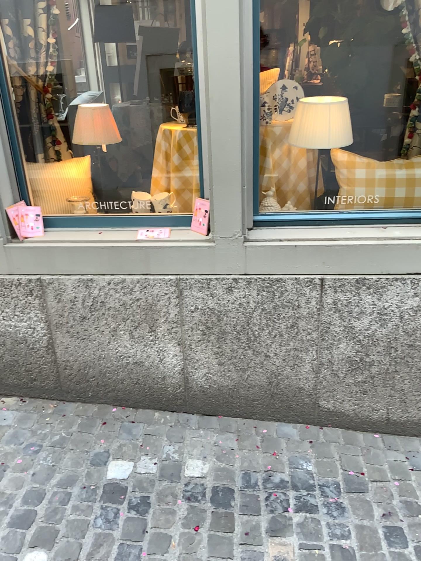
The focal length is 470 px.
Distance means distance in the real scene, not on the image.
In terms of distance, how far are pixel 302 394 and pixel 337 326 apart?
39cm

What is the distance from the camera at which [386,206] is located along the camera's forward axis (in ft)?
6.74

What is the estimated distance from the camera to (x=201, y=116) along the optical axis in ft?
5.91

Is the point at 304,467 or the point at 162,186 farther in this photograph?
the point at 162,186

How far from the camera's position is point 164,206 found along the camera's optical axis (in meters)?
2.34

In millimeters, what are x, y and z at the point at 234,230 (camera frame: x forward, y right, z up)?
(1978, 106, 188)

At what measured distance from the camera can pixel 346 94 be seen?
9.61 ft

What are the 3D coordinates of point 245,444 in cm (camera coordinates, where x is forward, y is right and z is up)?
(211, 16, -77)

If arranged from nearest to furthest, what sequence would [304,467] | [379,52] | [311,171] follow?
[304,467]
[311,171]
[379,52]

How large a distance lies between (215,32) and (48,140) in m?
1.04

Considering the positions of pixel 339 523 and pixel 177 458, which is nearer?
pixel 339 523

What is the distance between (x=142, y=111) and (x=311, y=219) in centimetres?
192

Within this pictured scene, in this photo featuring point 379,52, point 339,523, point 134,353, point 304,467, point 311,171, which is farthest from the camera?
point 379,52

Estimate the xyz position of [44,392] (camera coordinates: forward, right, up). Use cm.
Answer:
(234, -83, -59)

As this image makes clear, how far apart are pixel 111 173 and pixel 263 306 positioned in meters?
2.19

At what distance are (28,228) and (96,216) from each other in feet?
1.02

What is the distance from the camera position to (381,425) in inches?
87.5

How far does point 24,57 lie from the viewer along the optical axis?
6.75ft

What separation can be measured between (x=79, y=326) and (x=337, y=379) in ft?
4.03

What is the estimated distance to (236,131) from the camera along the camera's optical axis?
1.87m

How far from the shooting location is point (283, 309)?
2049 mm

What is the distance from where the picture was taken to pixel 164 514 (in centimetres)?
176

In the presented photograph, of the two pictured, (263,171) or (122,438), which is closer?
(122,438)
